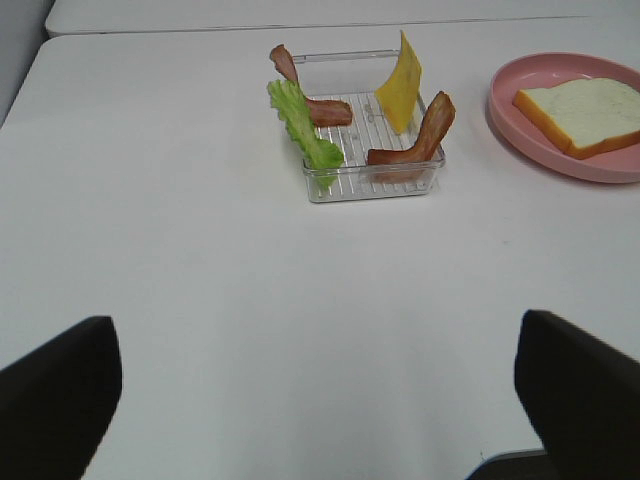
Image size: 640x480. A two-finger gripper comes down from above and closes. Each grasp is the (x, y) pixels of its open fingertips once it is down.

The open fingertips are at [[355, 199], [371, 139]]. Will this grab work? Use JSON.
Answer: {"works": true}

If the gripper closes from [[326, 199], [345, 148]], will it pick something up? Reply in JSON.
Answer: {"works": true}

